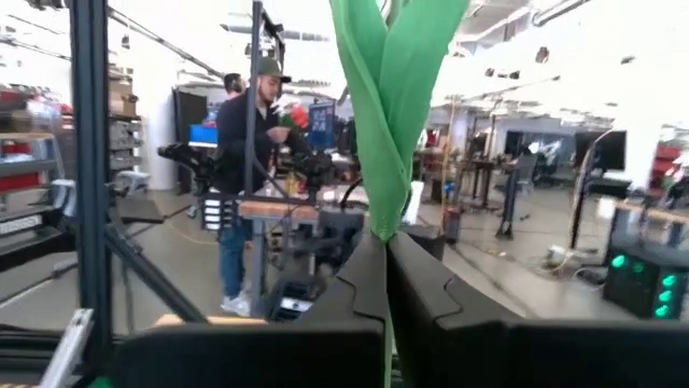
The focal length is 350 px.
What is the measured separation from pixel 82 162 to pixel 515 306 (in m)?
2.948

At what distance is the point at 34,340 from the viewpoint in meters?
0.576

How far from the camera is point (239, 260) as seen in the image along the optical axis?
2158 millimetres

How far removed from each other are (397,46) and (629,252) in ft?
11.743

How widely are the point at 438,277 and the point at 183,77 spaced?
18.170 feet

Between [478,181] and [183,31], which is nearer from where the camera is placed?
[183,31]

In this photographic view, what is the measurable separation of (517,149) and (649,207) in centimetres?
221.1

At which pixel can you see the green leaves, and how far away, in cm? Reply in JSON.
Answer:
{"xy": [393, 97], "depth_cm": 8.9}

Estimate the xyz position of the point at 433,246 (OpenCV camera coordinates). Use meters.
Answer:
(0.648, 0.385, 2.485)

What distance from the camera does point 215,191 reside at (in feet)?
6.374

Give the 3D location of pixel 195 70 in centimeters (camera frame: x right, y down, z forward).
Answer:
(-207.0, -171.0, 490.1)

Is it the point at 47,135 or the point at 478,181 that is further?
the point at 478,181

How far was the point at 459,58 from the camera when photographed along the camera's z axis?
4.994 metres

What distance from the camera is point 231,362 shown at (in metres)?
0.034

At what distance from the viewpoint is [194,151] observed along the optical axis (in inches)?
72.09

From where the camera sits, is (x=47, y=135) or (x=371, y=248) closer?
(x=371, y=248)

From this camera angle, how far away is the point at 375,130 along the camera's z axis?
9.0 cm

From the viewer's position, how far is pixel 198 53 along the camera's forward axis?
4.689m

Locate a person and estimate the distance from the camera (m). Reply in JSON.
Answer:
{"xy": [234, 121], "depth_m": 1.969}
